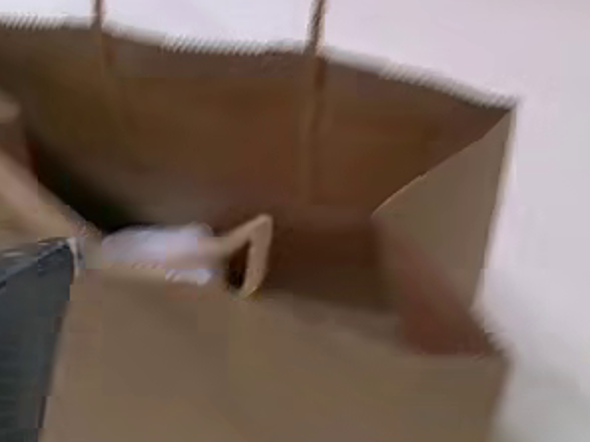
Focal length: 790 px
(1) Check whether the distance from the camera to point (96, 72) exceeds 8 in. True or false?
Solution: True
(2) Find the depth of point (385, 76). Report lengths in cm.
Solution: Approximately 23.4 cm
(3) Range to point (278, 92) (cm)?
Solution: Approximately 24.8 cm
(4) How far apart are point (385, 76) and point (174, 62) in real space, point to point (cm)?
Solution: Approximately 6.9 cm
